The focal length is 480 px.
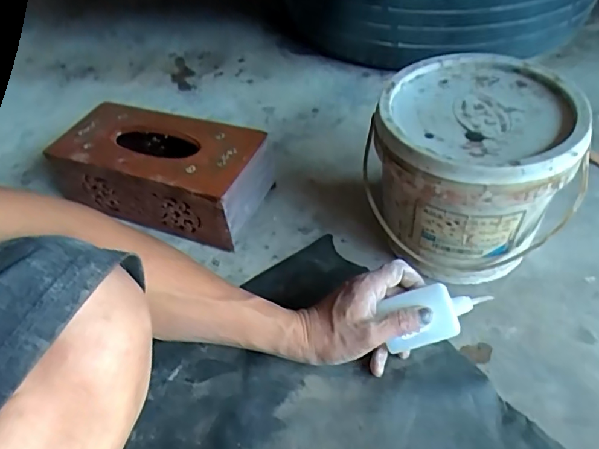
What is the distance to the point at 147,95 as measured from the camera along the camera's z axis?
2.873ft

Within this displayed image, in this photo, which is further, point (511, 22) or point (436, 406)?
point (511, 22)

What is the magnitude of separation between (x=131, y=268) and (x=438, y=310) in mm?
275

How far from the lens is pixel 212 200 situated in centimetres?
52.3

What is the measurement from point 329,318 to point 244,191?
0.192 metres

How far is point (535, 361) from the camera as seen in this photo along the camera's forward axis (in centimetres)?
46.1

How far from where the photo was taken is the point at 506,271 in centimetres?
51.7

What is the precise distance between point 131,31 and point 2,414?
101.0 cm

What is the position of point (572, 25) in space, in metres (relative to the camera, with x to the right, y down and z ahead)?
(0.430, -0.314, 0.757)

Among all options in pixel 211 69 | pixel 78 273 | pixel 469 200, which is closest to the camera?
pixel 78 273

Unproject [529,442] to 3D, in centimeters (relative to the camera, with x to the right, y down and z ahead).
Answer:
(19.7, 18.6, 41.1)

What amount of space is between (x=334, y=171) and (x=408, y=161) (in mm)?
243

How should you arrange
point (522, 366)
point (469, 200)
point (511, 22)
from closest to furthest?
point (469, 200) < point (522, 366) < point (511, 22)

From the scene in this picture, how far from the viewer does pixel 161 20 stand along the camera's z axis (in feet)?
3.629

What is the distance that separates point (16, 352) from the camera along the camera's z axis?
0.252 meters

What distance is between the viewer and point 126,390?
0.913 feet

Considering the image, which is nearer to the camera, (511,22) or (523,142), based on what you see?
(523,142)

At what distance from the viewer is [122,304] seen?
287 millimetres

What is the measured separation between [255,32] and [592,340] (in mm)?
862

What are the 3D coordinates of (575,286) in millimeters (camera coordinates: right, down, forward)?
(291, 66, 505)

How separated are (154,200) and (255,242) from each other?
0.130m

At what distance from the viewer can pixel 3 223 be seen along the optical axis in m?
0.312

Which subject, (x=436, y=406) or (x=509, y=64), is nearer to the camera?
(x=436, y=406)
